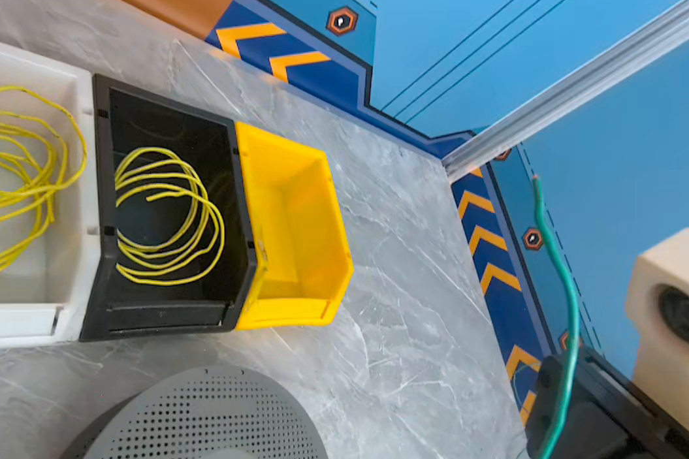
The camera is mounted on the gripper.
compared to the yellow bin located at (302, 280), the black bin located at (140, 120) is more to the left in this shot.
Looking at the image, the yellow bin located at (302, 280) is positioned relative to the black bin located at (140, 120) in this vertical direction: down.
